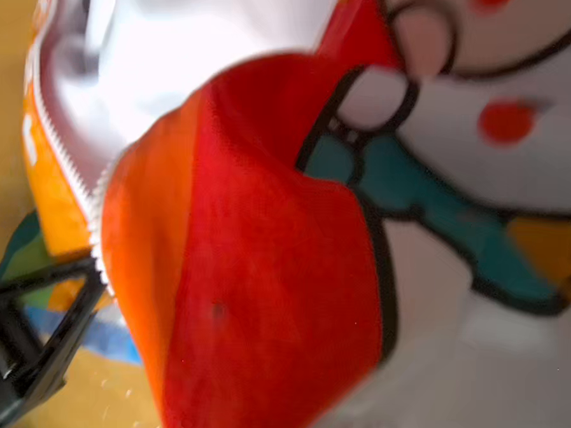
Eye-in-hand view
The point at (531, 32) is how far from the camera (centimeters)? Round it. 15 cm
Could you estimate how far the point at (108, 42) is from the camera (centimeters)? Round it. 21 cm
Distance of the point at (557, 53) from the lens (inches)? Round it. 6 in
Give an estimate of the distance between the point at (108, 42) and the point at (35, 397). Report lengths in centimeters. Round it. 18 cm
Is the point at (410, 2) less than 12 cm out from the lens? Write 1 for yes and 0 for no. 0
